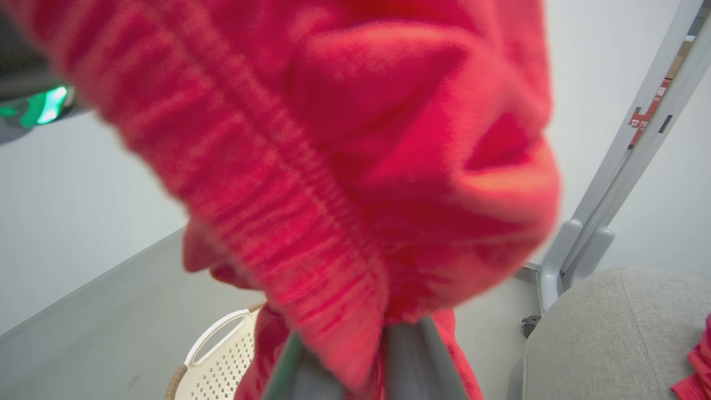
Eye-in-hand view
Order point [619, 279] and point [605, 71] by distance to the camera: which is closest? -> point [619, 279]
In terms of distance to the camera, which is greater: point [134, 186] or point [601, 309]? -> point [134, 186]
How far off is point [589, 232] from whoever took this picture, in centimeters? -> 61.6 centimeters
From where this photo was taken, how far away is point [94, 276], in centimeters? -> 58.8 centimeters
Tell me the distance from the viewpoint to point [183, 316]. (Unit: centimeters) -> 62.1 centimeters
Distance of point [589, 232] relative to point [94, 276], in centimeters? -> 113.0 centimeters
